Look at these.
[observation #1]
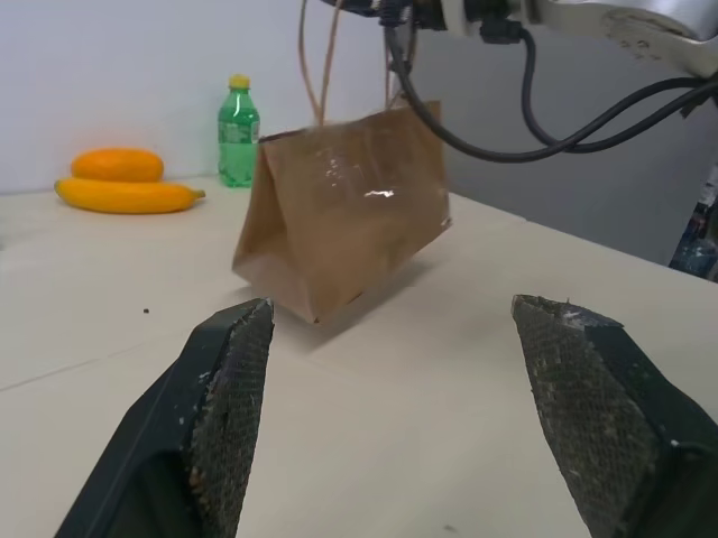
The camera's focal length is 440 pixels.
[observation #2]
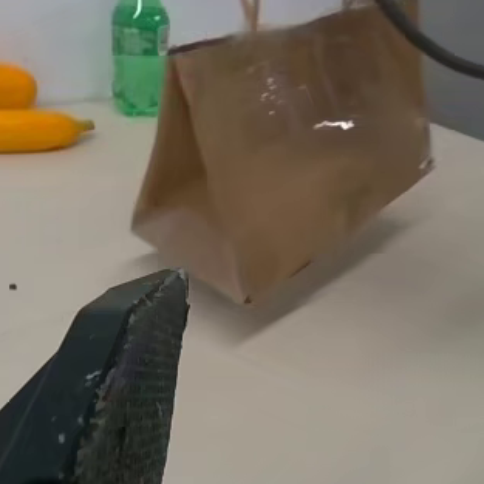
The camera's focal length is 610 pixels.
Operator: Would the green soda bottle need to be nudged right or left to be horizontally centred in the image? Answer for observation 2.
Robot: right
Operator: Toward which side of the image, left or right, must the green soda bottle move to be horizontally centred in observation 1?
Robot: right
